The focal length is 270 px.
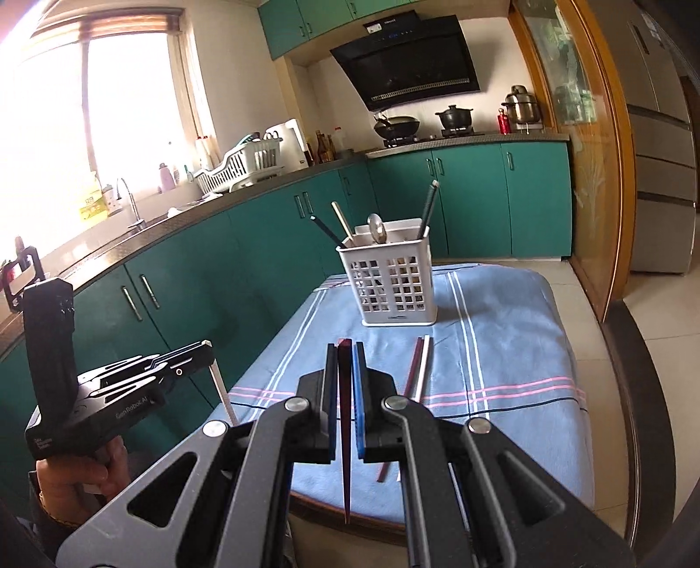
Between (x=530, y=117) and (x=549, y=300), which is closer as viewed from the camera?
(x=549, y=300)

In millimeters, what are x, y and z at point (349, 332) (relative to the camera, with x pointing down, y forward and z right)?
(91, 495, 6)

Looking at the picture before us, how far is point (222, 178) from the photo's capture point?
3.332 ft

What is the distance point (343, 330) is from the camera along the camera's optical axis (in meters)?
0.508

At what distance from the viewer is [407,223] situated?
447 millimetres

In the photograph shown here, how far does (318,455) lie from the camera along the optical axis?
0.221ft

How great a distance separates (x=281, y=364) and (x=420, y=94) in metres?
1.998

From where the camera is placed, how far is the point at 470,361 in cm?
34.9

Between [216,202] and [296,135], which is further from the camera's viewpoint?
[296,135]

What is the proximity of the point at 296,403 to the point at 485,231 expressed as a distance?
5.515 feet

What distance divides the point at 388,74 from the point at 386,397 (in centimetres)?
208.2

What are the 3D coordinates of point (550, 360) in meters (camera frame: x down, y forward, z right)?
(0.109, 0.289, 0.288)

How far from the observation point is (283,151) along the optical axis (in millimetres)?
1106

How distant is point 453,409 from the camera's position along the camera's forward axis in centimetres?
28.9

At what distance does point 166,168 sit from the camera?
1.037 metres

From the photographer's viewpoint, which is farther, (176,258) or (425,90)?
(425,90)

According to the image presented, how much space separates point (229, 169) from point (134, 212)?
0.460 meters
